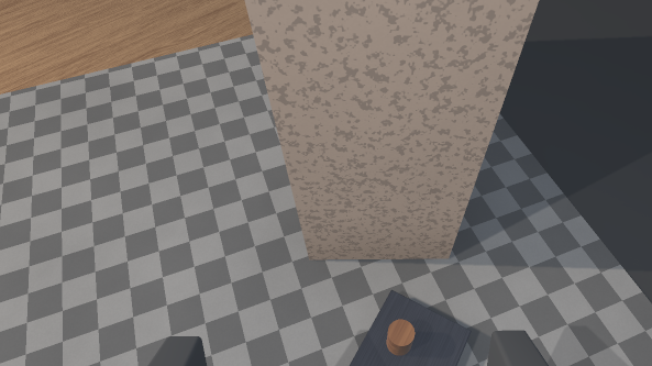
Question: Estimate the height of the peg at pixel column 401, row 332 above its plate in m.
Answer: ~0.014 m

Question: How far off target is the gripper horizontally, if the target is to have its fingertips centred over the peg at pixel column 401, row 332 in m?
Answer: ~0.028 m

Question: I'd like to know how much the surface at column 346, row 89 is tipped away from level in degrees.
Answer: ~90 degrees

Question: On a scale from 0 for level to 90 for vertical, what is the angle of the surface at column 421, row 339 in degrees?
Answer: ~0 degrees

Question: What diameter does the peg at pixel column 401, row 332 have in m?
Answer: ~0.010 m

